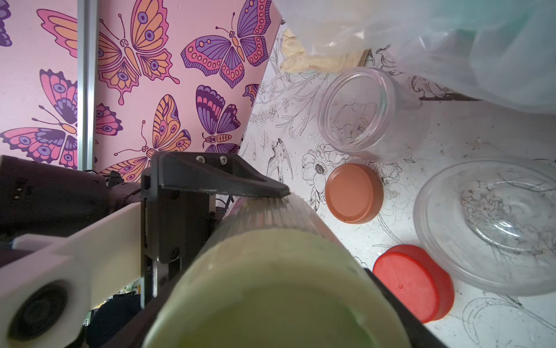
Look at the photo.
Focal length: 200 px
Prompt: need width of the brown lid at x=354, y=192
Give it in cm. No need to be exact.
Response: approximately 8 cm

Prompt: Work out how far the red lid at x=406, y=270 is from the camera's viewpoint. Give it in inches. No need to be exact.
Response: approximately 8 in

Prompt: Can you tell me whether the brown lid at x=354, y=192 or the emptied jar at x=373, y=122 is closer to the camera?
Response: the emptied jar

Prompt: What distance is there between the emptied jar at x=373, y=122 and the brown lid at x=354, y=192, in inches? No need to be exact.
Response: approximately 5 in

